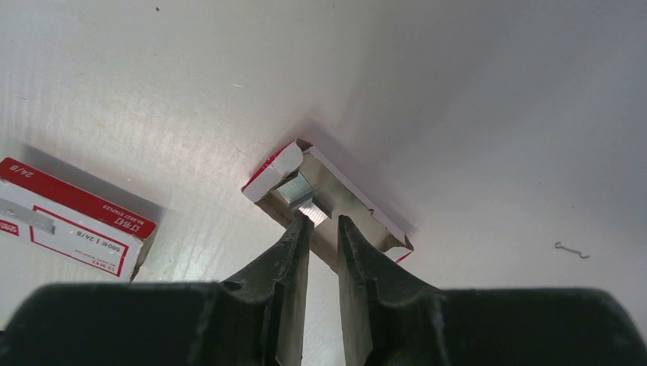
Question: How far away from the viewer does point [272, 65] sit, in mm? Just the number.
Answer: 131

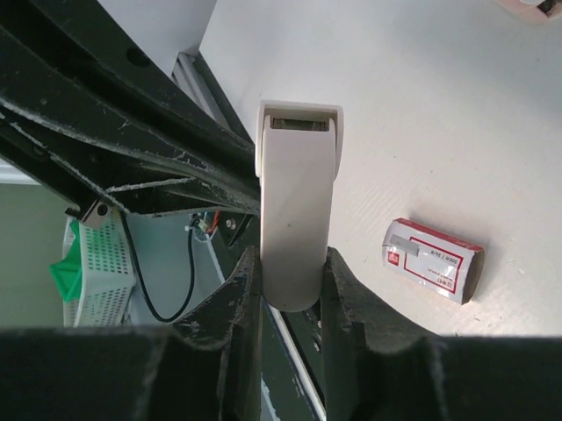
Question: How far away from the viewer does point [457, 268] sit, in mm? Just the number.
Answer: 237

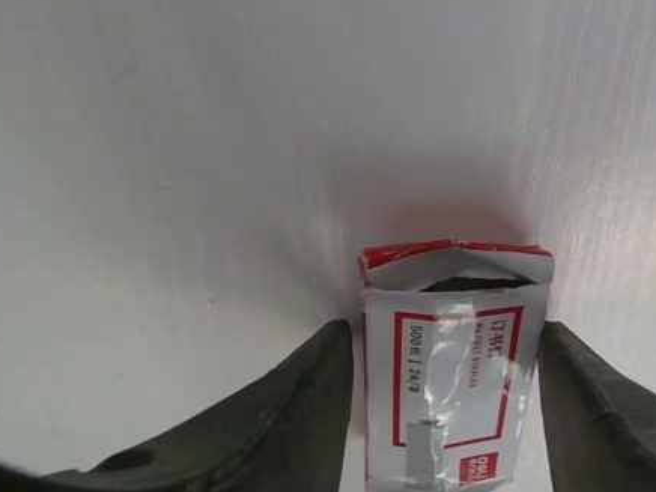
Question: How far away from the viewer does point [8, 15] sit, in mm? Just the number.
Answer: 121

